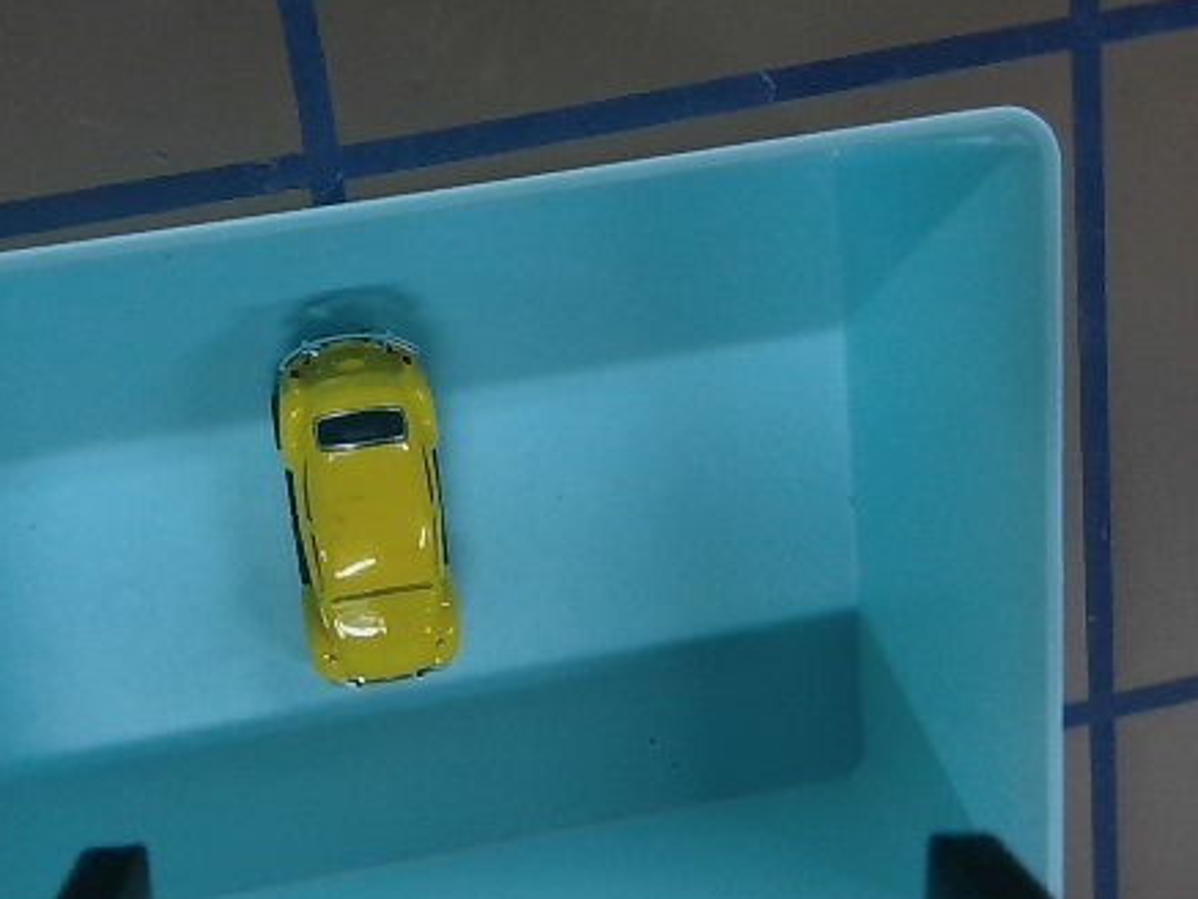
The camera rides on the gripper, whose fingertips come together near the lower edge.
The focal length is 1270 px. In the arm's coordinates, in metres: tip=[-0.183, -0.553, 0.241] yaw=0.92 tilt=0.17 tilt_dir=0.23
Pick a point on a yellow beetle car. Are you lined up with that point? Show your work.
Yellow beetle car: at (355, 409)
Where the gripper would land: (386, 476)
Error right in the image ~ -0.008 m
Error up in the image ~ 0.019 m
Image right, in the arm's axes = (cos(yaw), sin(yaw)) = (cos(0.92), sin(0.92)) = (0.606, 0.796)
Image up, in the arm's axes = (-sin(yaw), cos(yaw)) = (-0.796, 0.606)
Move = error right * image right + error up * image up = -0.008 * (0.606, 0.796) + 0.019 * (-0.796, 0.606) = (-0.020, 0.005) m
Goal = tip + move = (-0.183, -0.553) + (-0.020, 0.005) = (-0.203, -0.548) m
Distance to move = sqrt((-0.020)**2 + 0.005**2) = 0.021 m
Lined up (within 0.02 m)? 0.021 >= 0.02, so no
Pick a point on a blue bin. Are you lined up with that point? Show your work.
Blue bin: at (744, 379)
Where the gripper would land: (386, 476)
Error right in the image ~ 0.117 m
Error up in the image ~ 0.016 m
Image right, in the arm's axes = (cos(yaw), sin(yaw)) = (cos(0.92), sin(0.92)) = (0.606, 0.796)
Image up, in the arm's axes = (-sin(yaw), cos(yaw)) = (-0.796, 0.606)
Move = error right * image right + error up * image up = 0.117 * (0.606, 0.796) + 0.016 * (-0.796, 0.606) = (0.058, 0.103) m
Goal = tip + move = (-0.183, -0.553) + (0.058, 0.103) = (-0.125, -0.450) m
Distance to move = sqrt(0.058**2 + 0.103**2) = 0.118 m
Lined up (within 0.02 m)? 0.118 >= 0.02, so no
